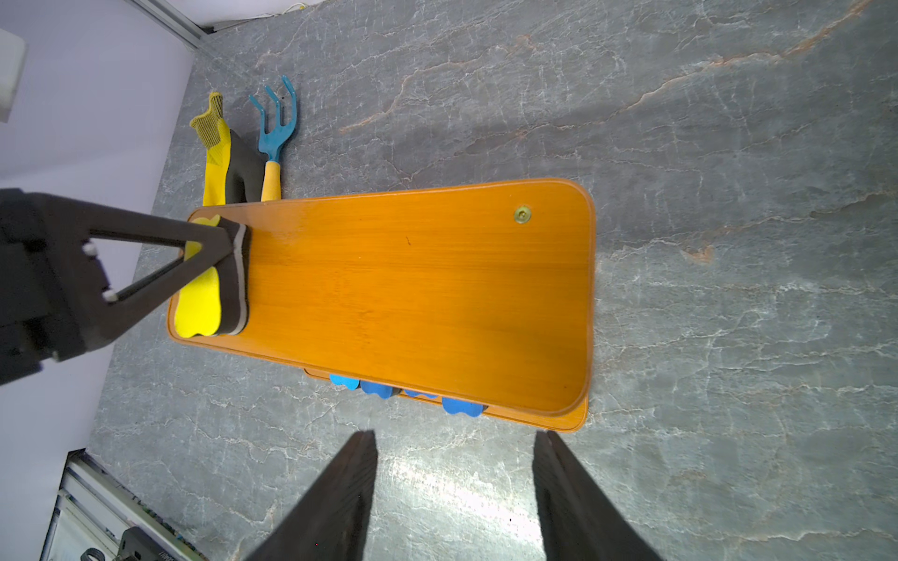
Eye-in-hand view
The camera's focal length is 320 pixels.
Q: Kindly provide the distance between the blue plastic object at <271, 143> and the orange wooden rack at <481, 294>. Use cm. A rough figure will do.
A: About 43 centimeters
